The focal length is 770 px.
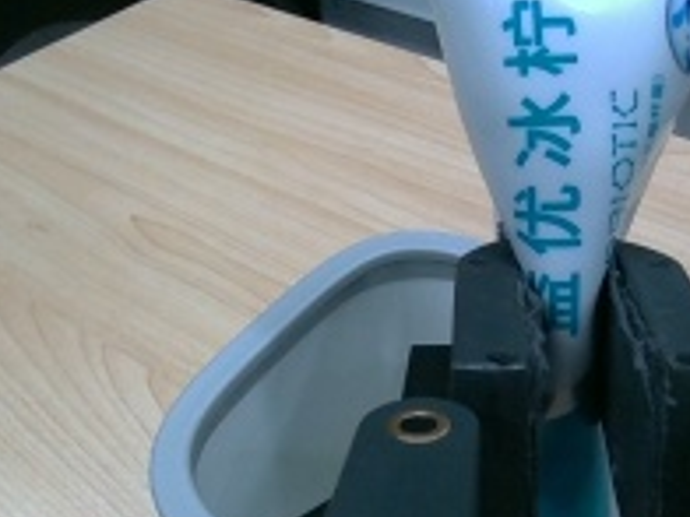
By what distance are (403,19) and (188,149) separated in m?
1.363

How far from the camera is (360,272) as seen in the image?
0.153 meters

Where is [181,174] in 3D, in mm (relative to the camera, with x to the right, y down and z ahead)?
(-73, -39, 375)

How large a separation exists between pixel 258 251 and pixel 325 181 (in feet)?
0.173

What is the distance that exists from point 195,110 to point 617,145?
35.3 centimetres

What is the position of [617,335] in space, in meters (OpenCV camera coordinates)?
(0.031, 0.009, 0.084)

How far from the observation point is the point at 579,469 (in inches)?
3.60

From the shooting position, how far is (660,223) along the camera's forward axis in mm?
316

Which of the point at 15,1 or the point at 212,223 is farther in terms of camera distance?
the point at 15,1

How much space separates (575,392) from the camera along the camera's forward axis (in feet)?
0.299

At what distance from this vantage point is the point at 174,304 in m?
0.313

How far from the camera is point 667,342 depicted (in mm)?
73

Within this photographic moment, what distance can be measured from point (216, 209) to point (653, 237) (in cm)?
19.1

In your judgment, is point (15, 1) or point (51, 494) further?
point (15, 1)

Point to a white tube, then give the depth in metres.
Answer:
[579, 100], 0.082 metres

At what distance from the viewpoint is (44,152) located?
39.7cm

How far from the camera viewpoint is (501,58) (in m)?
0.084

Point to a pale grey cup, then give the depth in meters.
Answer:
(279, 381), 0.149 meters

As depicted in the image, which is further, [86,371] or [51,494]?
[86,371]
